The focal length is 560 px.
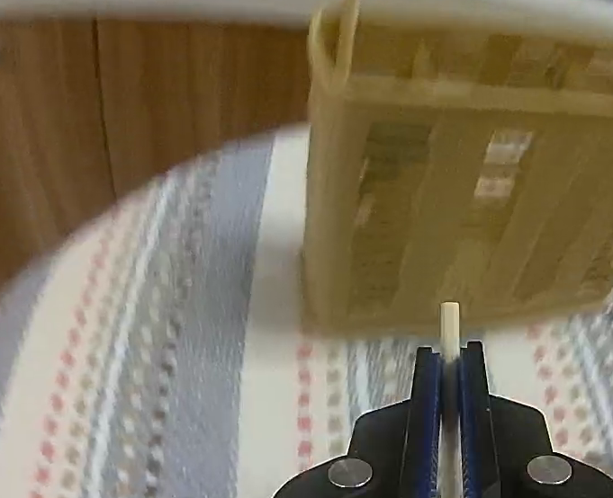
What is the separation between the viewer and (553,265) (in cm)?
26.0

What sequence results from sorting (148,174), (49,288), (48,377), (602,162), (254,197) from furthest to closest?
(148,174)
(254,197)
(49,288)
(48,377)
(602,162)

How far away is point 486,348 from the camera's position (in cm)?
28.3

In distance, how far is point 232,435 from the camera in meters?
0.247

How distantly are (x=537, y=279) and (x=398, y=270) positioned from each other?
77 mm

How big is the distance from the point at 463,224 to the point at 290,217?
0.142 metres

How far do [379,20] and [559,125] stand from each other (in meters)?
0.095

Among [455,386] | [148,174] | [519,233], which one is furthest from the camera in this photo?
[148,174]

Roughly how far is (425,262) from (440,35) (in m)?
0.107

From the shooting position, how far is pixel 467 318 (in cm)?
28.0

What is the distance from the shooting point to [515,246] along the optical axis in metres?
0.243

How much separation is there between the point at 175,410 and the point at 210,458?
0.030 metres

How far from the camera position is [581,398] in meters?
0.257

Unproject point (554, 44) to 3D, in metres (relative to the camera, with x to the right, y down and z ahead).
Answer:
(0.120, -0.104, 0.244)

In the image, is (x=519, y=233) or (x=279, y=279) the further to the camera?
(x=279, y=279)

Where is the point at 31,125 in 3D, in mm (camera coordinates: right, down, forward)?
(-294, -120, 518)

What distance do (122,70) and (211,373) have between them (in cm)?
32.6

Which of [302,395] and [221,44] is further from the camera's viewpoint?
[221,44]

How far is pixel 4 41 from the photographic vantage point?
17.73 inches

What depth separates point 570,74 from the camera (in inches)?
9.98

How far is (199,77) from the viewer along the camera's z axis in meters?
0.479

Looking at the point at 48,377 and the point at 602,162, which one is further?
the point at 48,377

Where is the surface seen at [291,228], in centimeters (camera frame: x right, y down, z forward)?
(-1.0, -1.2, 34.2)
